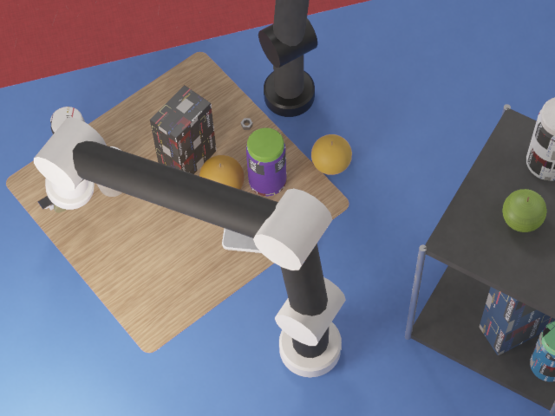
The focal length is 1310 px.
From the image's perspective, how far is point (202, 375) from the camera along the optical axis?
219.1 centimetres

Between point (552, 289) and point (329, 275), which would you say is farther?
point (329, 275)

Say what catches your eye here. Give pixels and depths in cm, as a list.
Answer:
- jar [266, 161]: 224.5 cm

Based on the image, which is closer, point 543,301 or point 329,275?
point 543,301

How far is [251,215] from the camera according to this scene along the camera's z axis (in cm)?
186.0

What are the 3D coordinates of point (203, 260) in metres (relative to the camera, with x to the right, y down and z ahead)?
(-0.130, 0.092, 2.294)

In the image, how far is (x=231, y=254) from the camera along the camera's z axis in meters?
2.298

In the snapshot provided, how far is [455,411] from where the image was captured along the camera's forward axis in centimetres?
215.2

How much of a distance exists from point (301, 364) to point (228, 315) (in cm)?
16.7

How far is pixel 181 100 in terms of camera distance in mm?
2262

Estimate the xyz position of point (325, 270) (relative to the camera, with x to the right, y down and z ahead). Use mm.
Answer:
(84, 110, 2280)

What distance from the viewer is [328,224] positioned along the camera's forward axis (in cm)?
186.0

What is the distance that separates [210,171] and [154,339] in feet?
1.022

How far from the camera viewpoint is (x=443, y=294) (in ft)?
7.344

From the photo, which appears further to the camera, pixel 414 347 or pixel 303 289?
pixel 414 347

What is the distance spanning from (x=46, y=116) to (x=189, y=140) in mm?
331

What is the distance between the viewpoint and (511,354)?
2.183 m

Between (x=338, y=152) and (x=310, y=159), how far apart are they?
8.6cm
